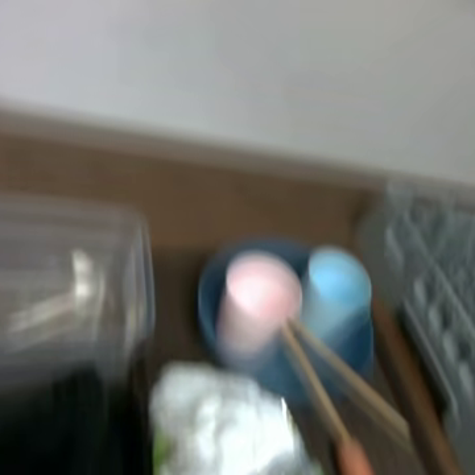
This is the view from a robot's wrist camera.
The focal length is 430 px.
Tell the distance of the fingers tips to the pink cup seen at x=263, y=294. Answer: 33.7 cm.
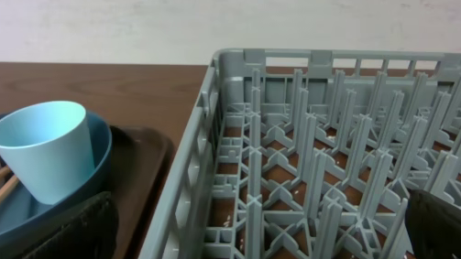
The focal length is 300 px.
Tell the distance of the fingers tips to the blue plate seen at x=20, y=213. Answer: 30.3 cm.
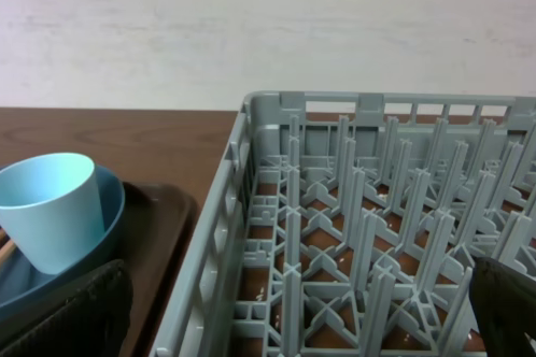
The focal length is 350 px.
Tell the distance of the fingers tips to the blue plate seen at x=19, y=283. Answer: 30.4 cm.
